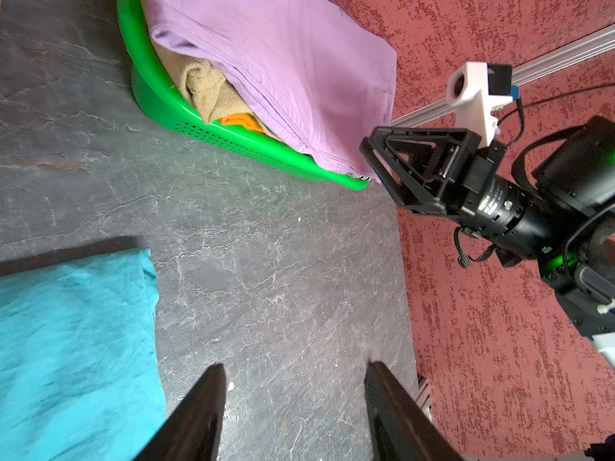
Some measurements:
### Is the gripper lined up with the orange pants at [241, 120] to within 5 centimetres? Reply YES or NO.
NO

### Where is the khaki pants at [209, 88] left-right relative to the gripper fingers, and how far?
left by 6.6 centimetres

### Robot, how far forward along the tool axis is the orange pants at [241, 120] from your fingertips?
about 20.4 centimetres

### what is distance of the khaki pants at [209, 88] to the camera
about 19.8 centimetres

